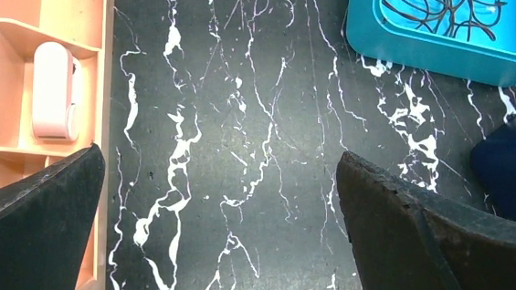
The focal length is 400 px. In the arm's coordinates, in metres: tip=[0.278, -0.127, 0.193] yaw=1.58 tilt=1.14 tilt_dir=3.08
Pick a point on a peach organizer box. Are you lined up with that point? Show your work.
Peach organizer box: pixel (64, 5)
Going straight down, the gripper lands at: (186, 189)
Error right in the image ≈ -0.108 m
Error up in the image ≈ 0.153 m
Image right, in the arm's axes = (cos(yaw), sin(yaw)) = (cos(1.58), sin(1.58)) = (-0.009, 1.000)
Image up, in the arm's axes = (-sin(yaw), cos(yaw)) = (-1.000, -0.009)
Move = error right × image right + error up × image up = -0.108 × (-0.009, 1.000) + 0.153 × (-1.000, -0.009) = (-0.152, -0.109) m
Goal = tip + move = (0.278, -0.127) + (-0.152, -0.109) = (0.126, -0.236) m
Distance to move = √((-0.152)² + (-0.109)²) = 0.187 m
Lined up (within 0.02 m)? 0.187 ≥ 0.02, so no
